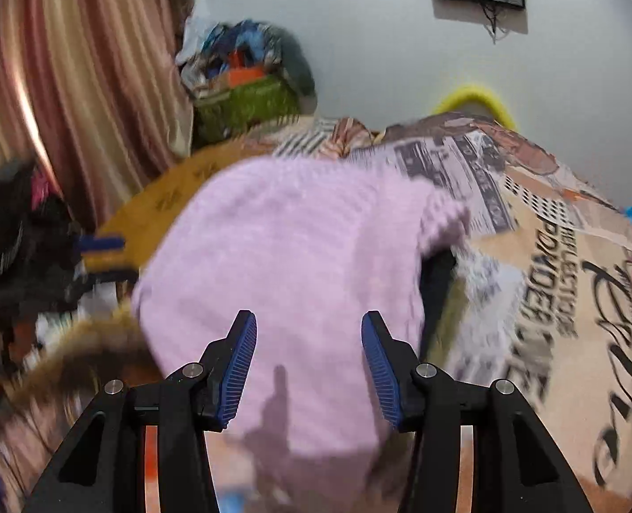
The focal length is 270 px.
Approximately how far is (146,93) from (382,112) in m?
1.334

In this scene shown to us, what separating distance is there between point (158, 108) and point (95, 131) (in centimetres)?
41.6

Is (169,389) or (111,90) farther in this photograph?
(111,90)

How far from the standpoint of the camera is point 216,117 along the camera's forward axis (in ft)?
4.465

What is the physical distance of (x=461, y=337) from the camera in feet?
0.681

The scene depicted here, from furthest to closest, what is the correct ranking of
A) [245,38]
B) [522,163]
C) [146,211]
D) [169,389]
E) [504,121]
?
[245,38] > [504,121] > [146,211] > [522,163] > [169,389]

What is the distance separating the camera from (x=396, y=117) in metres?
1.243

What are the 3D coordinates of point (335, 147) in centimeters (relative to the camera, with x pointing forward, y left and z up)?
(80.5, -6.2, 34.1)

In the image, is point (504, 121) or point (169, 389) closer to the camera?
point (169, 389)

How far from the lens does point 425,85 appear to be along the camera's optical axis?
3.415 ft

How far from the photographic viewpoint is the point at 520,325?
191mm

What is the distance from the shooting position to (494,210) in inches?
13.32

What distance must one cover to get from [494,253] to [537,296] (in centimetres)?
8.7

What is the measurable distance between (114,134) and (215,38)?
2.714ft

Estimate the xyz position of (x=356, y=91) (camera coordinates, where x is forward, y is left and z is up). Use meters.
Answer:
(1.261, -0.222, 0.880)

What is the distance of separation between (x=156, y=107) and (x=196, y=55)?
416 mm

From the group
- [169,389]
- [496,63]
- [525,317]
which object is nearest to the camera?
[169,389]

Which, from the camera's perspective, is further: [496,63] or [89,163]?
[89,163]

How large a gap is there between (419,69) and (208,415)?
1.421 meters

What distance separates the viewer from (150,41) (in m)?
0.980

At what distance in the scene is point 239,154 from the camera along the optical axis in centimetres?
75.5

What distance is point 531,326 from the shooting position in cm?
18.5

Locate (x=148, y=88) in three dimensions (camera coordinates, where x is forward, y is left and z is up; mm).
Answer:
(1119, 951, 960)
